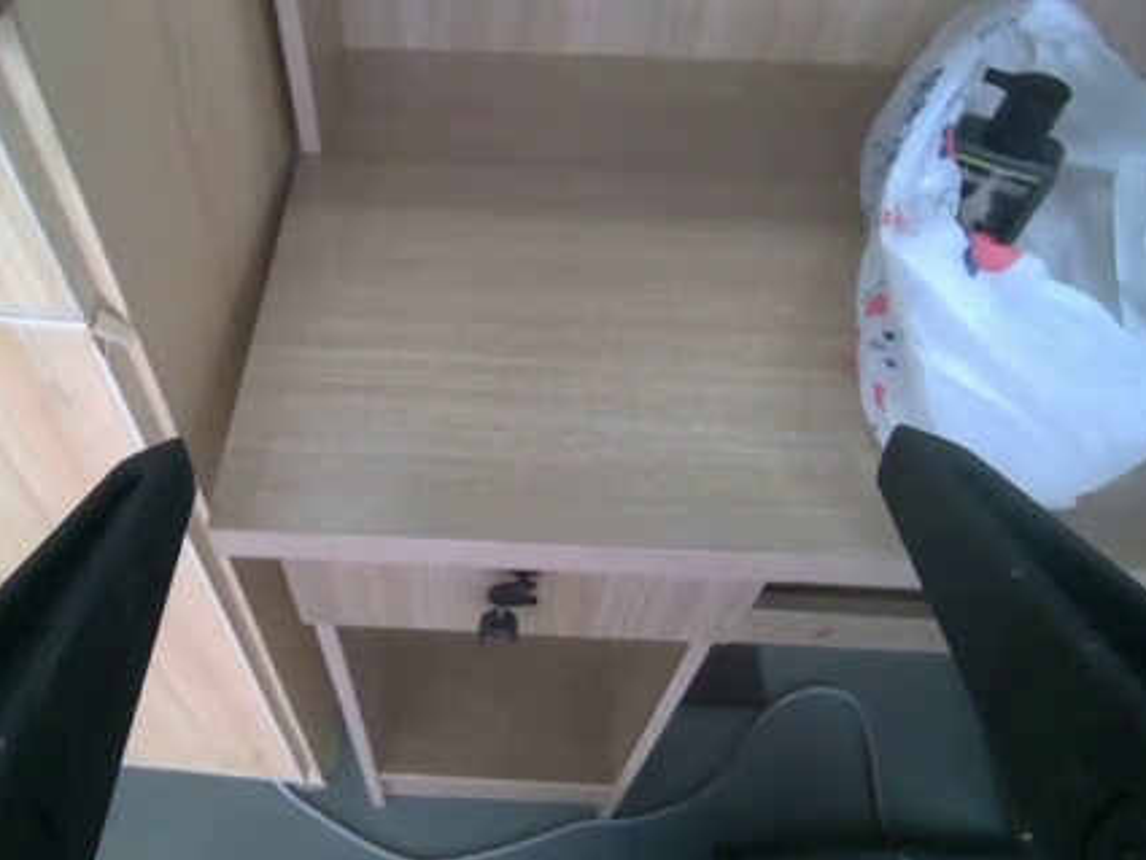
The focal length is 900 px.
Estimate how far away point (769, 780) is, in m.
1.12
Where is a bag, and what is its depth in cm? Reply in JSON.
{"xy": [1077, 346], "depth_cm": 41.6}
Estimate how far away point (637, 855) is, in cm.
107.6
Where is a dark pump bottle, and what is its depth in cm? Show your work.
Pixel: (1009, 152)
Edge pixels: (956, 152), (1061, 162)
Apparent size = √((1061 - 956)² + (162 - 152)²) = 105 px
Real size ≈ 5.9 cm
Distance from the camera = focal length · real size / apparent size = 900 · 5.9 / 105 = 50.6 cm
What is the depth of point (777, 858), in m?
1.07
